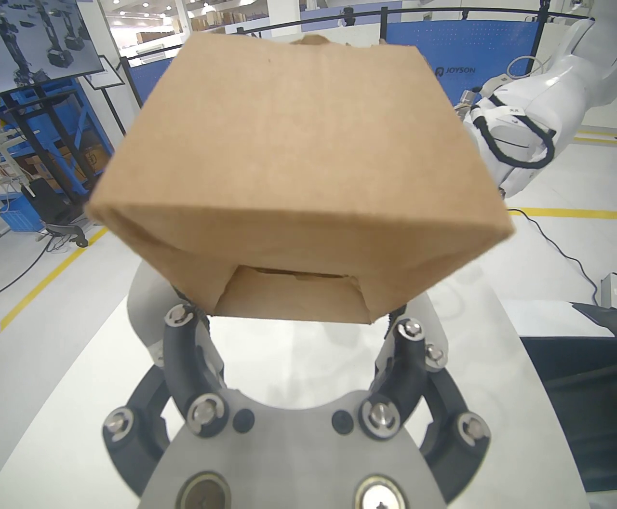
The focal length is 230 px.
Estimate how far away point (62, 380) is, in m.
0.280
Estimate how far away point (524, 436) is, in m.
0.206
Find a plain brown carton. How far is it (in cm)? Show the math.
Position in the image: (314, 180)
Edge pixels: (107, 169), (494, 187)
Span in pixels = √((494 - 107)² + (187 - 169)²) = 387 px
Real span ≈ 7.9 cm
Distance from the camera = focal length × real span / span in pixels = 230 × 7.9 / 387 = 4.7 cm
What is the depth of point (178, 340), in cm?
7.5
